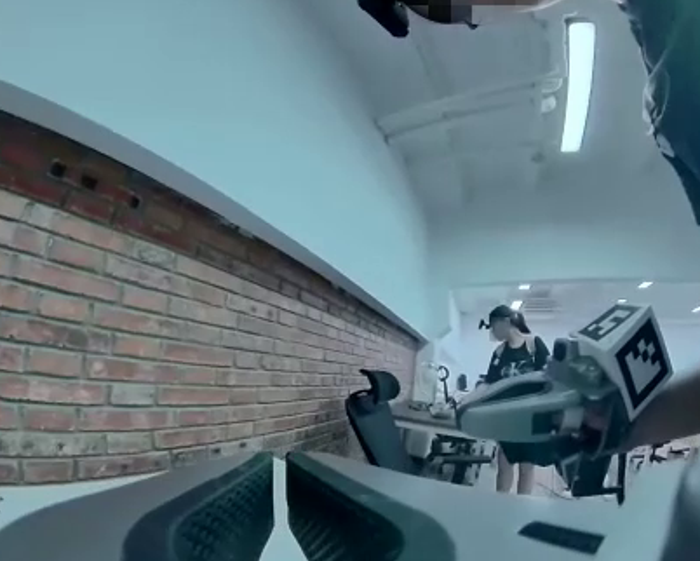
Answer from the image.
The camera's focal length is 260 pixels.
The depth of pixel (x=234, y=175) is 62.9 centimetres.
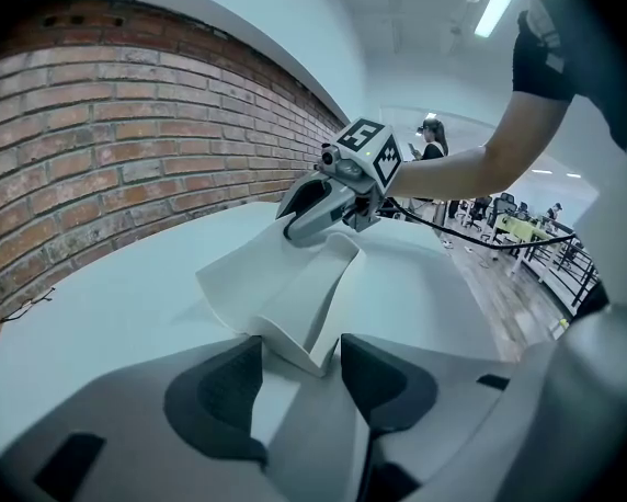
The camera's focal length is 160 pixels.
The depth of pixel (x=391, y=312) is 14.4 centimetres.
